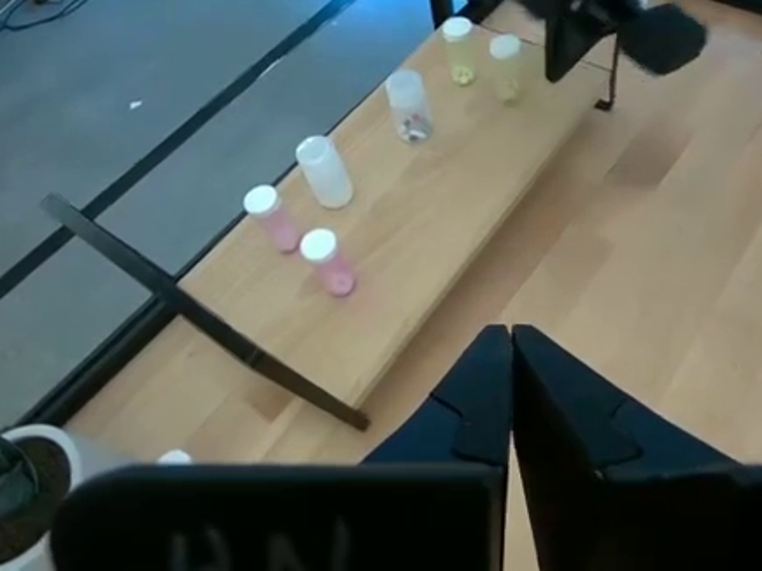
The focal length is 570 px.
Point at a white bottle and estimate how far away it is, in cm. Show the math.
Location: (317, 156)
Opposite edges: (308, 139), (341, 205)
Apparent size = √((341 - 308)² + (205 - 139)²) = 74 px
True size ≈ 6.4 cm
Distance = focal length × true size / apparent size = 570 × 6.4 / 74 = 49.3 cm
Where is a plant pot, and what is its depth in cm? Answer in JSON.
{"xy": [84, 454], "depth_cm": 38.9}
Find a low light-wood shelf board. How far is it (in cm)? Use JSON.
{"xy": [442, 186], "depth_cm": 50.3}
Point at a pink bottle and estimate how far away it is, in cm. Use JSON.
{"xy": [321, 254], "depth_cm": 40.6}
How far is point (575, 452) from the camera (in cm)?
6.5
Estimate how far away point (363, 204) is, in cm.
50.2
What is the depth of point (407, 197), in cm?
50.1
